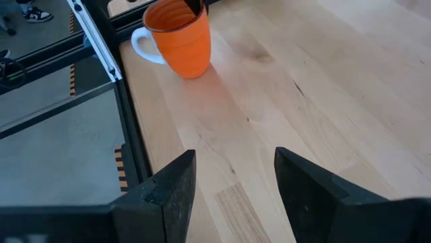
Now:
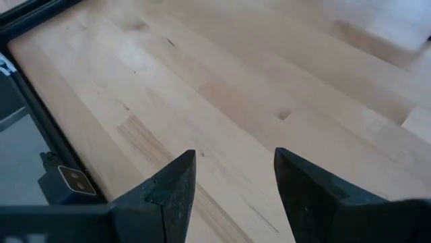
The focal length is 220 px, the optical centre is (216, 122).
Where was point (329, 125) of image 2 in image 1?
out of view
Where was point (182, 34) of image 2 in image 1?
[315, 81]
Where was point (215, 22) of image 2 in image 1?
[364, 73]
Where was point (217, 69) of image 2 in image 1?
[364, 150]
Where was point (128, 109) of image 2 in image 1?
[233, 171]
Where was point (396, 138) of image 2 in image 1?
out of view
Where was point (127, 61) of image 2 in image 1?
[240, 101]
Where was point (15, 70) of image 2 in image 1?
[120, 78]
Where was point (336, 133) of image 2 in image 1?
out of view
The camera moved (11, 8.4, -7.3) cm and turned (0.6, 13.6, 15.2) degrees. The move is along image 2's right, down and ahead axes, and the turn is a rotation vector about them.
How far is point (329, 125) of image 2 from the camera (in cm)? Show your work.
Match in image 1: out of view, so can't triangulate
Depth: about 29.0 cm
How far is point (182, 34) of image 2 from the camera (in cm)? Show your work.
Match in image 1: (315, 81)
Lens distortion: small
Without the rotation = (315, 81) rotated by (-0.6, -13.6, -15.2) degrees = (245, 70)
Disparity in x = 245 - 182 = 63 px
Pixels from centre = 245 - 216 = 29 px
Depth = (focal length * move right - pixels from centre * move ahead) / disparity = (220 * 11 - 29 * (-7.3)) / 63 = (2420 - (-211.7)) / 63 = 2631.7 / 63 = 41.8 cm
